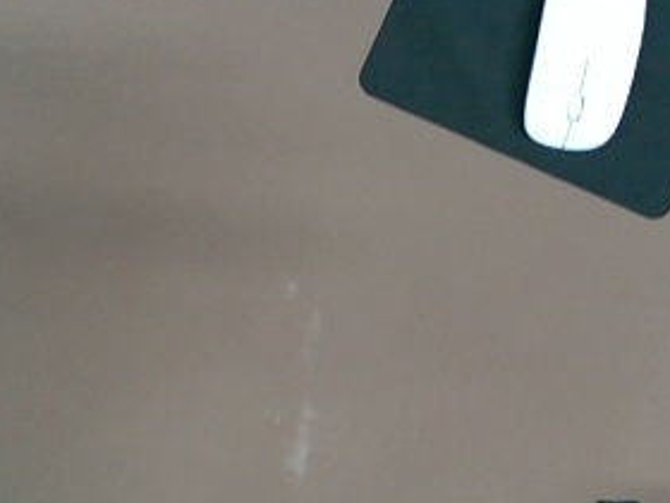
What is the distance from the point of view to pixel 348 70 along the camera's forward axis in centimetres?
53.7

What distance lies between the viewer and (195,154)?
1.825 ft

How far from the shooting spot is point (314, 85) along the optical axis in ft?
1.77

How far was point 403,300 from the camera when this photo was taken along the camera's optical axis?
585 millimetres

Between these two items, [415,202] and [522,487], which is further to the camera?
[522,487]

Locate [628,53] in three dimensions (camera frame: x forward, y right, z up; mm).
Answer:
(514, 167, 113)

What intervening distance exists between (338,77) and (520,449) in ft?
0.90

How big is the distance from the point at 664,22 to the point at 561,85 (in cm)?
7.3

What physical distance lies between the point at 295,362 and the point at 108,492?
0.16 metres

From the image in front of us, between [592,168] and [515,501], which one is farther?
[515,501]

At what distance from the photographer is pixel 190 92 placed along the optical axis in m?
0.54

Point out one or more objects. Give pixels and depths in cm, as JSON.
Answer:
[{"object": "mouse", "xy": [585, 53], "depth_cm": 51.4}]

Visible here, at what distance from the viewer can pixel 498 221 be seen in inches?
22.30

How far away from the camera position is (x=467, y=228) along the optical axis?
0.57 m

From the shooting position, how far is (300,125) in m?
0.55

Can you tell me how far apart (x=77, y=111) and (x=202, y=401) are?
20.0cm

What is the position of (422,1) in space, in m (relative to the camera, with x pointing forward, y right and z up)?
(0.522, 0.050, 0.144)

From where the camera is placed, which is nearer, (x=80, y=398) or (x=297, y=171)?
(x=297, y=171)
